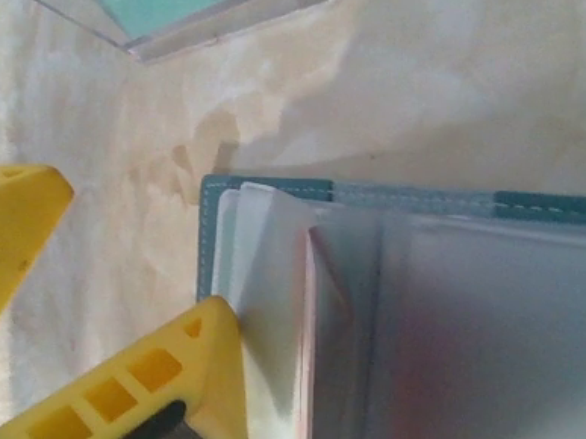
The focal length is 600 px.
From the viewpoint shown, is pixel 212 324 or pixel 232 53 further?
pixel 232 53

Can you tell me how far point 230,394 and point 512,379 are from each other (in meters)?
0.066

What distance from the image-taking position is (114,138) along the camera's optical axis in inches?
9.44

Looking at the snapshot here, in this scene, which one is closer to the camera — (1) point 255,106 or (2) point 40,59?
(1) point 255,106

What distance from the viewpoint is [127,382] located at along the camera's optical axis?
0.126 metres

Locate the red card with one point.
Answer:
(308,354)

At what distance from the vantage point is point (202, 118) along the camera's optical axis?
18.5cm

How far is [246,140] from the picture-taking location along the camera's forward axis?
6.58 inches

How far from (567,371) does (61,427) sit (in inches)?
3.81

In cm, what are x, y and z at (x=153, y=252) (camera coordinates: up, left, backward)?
(-1.2, 5.0, -21.5)

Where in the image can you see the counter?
(500, 67)

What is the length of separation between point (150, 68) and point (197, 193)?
5.3 centimetres

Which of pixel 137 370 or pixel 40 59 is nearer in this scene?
pixel 137 370

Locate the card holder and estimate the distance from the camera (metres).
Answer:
(544, 354), 0.094 metres

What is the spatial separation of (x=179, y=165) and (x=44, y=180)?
1.82 inches

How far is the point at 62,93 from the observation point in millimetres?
286

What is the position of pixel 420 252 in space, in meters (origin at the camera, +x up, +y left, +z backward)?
(-0.006, -0.025, -0.116)

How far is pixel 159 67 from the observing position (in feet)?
0.677

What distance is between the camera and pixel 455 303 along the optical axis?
10.9 cm

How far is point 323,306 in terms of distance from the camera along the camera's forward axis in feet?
0.391
